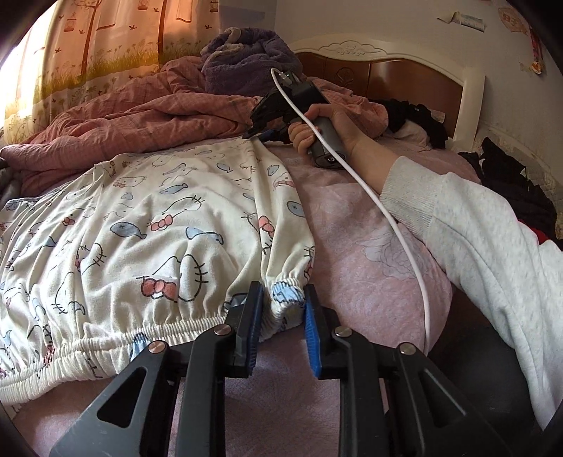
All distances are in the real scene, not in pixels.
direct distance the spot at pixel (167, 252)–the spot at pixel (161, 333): 54 mm
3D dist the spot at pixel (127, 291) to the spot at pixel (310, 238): 119 mm
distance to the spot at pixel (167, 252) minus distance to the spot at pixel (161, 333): 40 mm
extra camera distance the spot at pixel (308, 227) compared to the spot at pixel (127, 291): 69 mm
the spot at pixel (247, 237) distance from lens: 138 mm
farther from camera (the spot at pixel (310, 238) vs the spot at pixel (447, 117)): The spot at pixel (447, 117)
